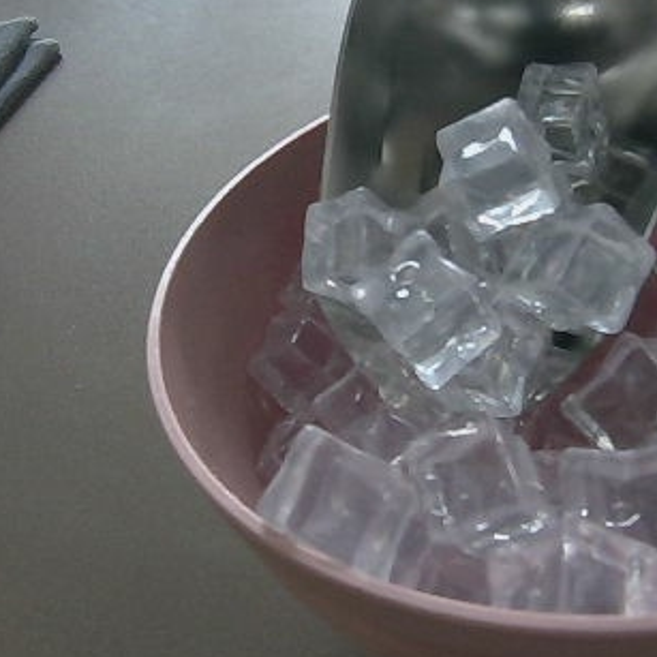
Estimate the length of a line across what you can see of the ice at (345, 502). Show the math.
Physical size: about 2.9 cm
Edge pixels: (280, 469), (404, 533)
Size in pixels = sqrt((404 - 280)^2 + (533 - 469)^2) = 140 px
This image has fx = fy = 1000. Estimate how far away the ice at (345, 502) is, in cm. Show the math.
Depth = focal length * physical size / size in pixels = 1000 * 2.9 / 140 = 20.7 cm
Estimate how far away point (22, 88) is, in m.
0.524
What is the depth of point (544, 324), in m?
0.221
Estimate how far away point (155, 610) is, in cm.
30.0
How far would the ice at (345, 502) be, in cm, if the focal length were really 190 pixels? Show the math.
Depth = focal length * physical size / size in pixels = 190 * 2.9 / 140 = 3.9 cm
